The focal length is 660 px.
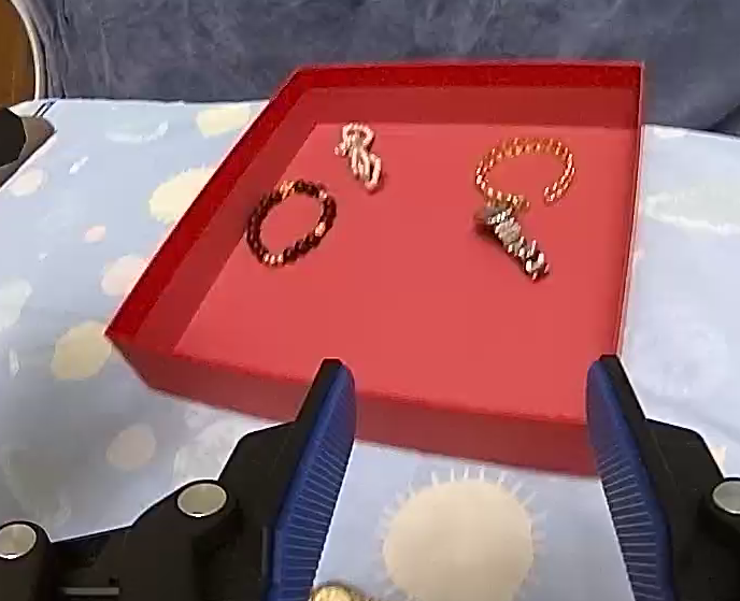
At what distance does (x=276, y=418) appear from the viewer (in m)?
0.31

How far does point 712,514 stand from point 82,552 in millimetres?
82

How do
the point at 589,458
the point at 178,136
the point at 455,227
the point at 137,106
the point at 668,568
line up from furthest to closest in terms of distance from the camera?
1. the point at 137,106
2. the point at 178,136
3. the point at 455,227
4. the point at 589,458
5. the point at 668,568

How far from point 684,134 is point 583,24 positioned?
43.0 cm

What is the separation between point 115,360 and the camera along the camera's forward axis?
37.1 cm

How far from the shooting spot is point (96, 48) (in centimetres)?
114.4

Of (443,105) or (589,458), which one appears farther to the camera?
(443,105)

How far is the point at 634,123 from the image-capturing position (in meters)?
0.38

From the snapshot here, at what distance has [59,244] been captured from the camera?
1.516 feet

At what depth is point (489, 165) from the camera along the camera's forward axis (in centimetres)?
39.5

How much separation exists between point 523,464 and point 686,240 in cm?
15.4

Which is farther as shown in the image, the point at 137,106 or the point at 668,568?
the point at 137,106

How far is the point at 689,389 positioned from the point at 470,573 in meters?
0.12

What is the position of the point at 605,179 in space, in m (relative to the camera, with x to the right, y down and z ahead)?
(0.136, -0.069, 0.363)

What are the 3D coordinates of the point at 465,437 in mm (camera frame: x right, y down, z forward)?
(37, 55, 259)

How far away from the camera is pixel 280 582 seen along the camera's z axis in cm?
7.7

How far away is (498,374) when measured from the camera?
30.3cm

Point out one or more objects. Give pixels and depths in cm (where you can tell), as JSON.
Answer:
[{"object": "pearl string", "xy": [360, 153]}, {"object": "red tray", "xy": [608, 244], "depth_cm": 33.2}, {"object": "dark bead bracelet", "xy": [290, 223]}, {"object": "orange bracelet", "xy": [524, 171]}]
